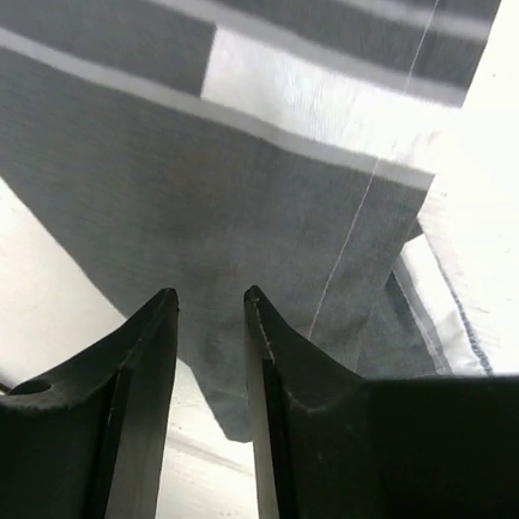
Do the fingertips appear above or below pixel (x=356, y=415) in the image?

above

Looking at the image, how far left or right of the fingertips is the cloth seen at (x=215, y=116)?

right 0.001 m

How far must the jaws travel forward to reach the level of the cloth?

0.078 m

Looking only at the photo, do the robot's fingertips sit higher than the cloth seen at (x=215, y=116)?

no

